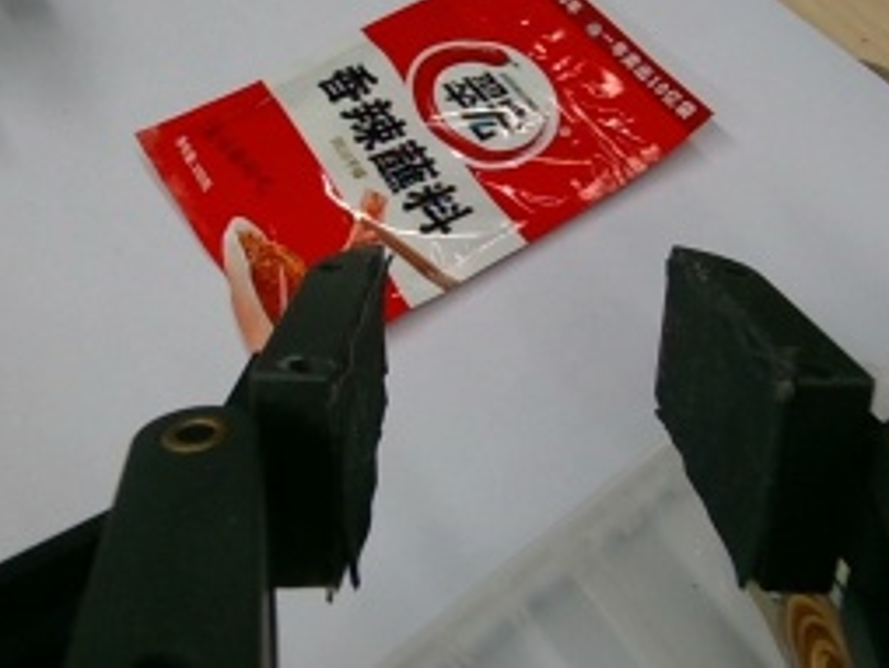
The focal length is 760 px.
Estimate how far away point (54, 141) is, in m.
0.391
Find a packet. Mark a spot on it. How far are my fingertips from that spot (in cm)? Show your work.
Where the fingertips would meet: pixel (511, 293), depth ≈ 11.2 cm
Packet: pixel (491, 110), depth ≈ 36.8 cm
Ahead = object depth - fingertip depth = 36.8 - 11.2 = 25.6 cm
Right of the fingertips ≈ 1.1 cm
Down from the fingertips ≈ -7.3 cm
Distance = √(ahead² + right² + down²) = √(25.6² + 1.1² + (-7.3)²) = 26.6 cm
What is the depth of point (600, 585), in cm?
26.9
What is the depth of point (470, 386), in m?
0.309
